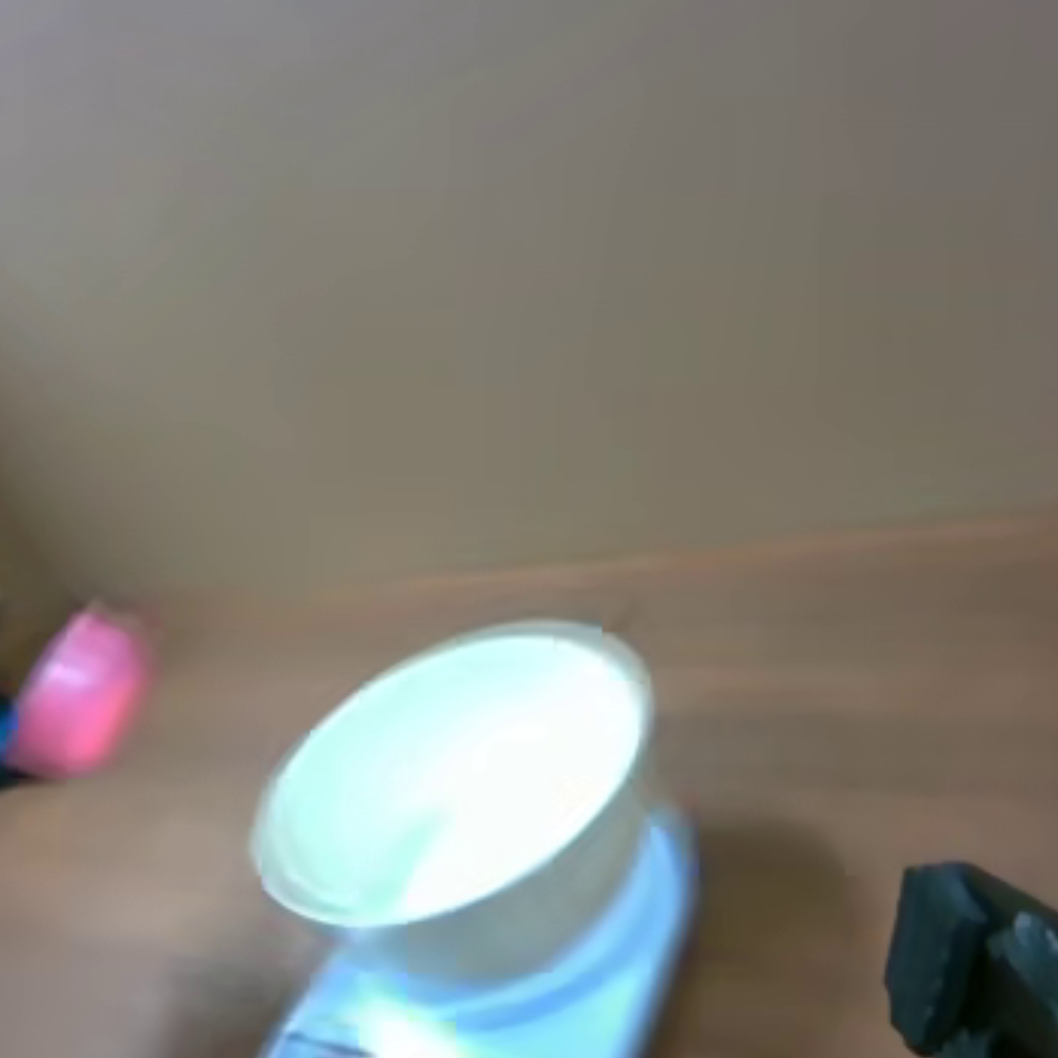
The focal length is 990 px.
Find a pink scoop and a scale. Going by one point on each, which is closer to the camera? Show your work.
Pink scoop: at (80, 694), depth ~ 43.4 cm
Scale: at (533, 1035), depth ~ 36.9 cm
Depths: 36.9 < 43.4
Closer to the camera: scale
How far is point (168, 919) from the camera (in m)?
0.56
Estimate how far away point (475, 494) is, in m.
0.76
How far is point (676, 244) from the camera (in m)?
0.58
